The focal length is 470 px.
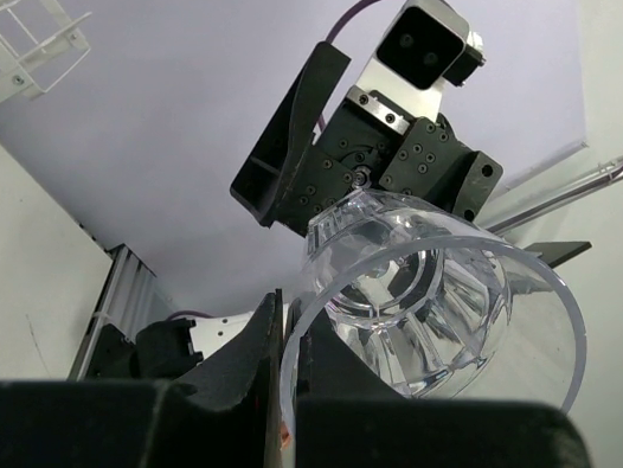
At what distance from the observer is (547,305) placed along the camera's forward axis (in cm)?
13.5

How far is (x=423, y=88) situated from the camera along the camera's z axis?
29.2 cm

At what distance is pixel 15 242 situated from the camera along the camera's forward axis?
0.601 metres

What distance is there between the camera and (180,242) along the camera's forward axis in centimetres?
84.3

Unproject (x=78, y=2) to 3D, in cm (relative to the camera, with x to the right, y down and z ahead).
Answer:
(-30.5, -30.3, 61.3)

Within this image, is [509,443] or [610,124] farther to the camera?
[610,124]

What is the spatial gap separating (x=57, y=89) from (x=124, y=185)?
0.558ft

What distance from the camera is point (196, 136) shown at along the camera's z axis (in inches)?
29.11

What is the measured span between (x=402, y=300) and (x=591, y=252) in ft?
3.611

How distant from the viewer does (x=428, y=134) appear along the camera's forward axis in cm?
28.2

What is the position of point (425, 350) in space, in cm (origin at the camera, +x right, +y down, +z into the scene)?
(4.4, 4.5, 17.6)

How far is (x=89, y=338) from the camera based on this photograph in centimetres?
64.8

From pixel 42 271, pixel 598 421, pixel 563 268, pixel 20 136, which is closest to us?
pixel 42 271

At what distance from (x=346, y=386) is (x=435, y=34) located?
0.814 ft

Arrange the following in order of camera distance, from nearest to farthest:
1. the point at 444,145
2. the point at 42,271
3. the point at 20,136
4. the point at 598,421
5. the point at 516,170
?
the point at 444,145 < the point at 42,271 < the point at 20,136 < the point at 516,170 < the point at 598,421

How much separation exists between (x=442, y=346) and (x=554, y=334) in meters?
0.047

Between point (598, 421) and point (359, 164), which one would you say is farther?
point (598, 421)

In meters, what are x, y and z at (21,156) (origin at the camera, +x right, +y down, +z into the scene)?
(-0.440, -0.117, 0.704)

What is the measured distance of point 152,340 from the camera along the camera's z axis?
22.43 inches

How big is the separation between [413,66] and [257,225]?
59.6cm

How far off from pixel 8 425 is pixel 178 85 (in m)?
0.722

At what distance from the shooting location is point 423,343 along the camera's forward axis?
0.179 metres

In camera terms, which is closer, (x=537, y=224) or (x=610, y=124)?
(x=610, y=124)
